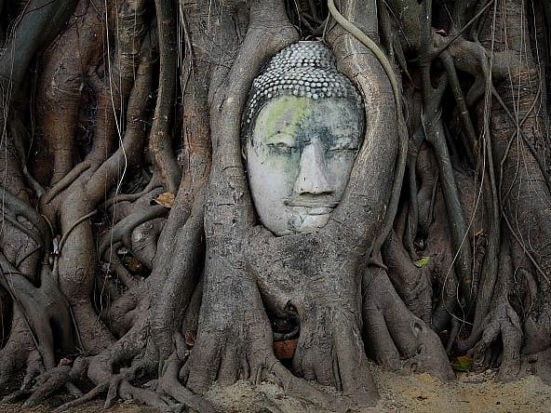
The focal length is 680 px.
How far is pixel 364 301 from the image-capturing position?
313 centimetres

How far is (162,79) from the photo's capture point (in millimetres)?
3770

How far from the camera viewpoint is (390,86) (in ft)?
10.4

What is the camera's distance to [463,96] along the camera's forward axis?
3.63 metres

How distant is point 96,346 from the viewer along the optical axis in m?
3.48

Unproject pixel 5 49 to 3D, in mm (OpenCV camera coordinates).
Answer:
(-1503, -873, 3862)

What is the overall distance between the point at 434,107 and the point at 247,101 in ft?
3.45

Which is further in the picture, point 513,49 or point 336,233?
point 513,49

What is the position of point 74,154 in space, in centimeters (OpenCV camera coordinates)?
(-118, -30, 406)

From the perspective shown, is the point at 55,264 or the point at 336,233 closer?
the point at 336,233

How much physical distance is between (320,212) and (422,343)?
0.73 m

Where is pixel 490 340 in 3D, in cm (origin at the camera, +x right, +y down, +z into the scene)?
(98, 61, 309)

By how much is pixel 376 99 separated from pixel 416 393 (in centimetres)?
130

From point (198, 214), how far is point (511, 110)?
1711 mm

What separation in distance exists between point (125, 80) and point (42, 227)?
95 centimetres

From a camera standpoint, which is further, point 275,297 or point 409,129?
point 409,129

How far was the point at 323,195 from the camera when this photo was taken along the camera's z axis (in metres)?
3.03

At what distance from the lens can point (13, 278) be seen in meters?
3.50

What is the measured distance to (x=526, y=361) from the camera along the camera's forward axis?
118 inches

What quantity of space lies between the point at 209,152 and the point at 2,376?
1448 mm

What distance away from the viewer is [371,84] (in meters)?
3.11
